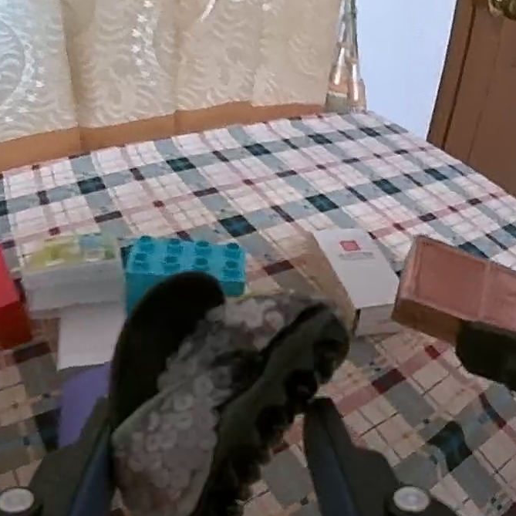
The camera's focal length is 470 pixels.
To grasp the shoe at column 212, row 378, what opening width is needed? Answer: 4.2 centimeters
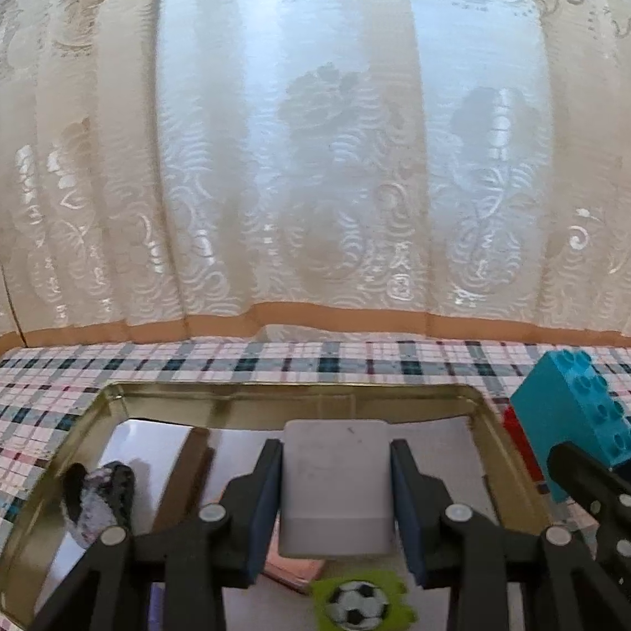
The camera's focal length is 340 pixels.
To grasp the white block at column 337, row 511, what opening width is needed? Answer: 3.5 centimeters
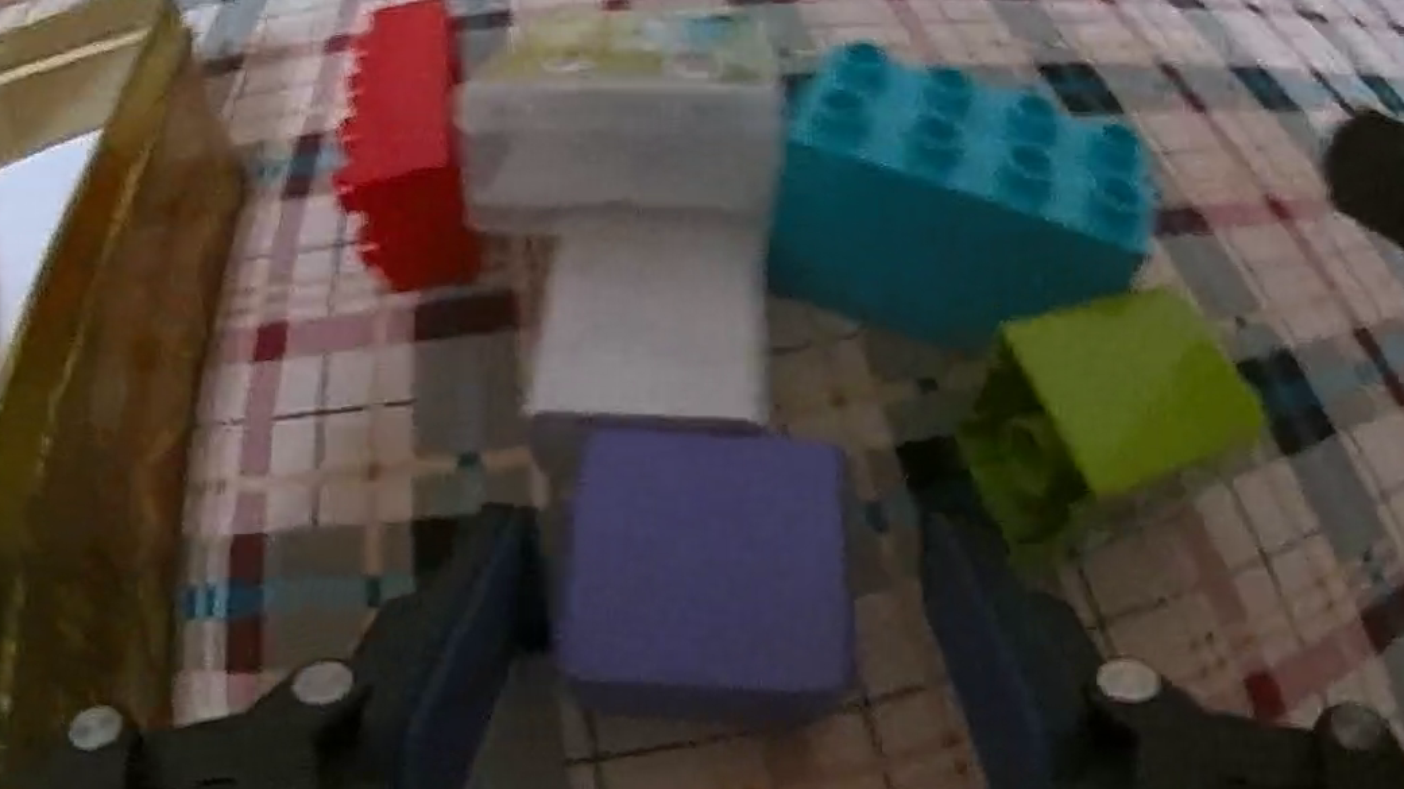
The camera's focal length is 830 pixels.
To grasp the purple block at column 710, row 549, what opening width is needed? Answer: 3.7 centimeters
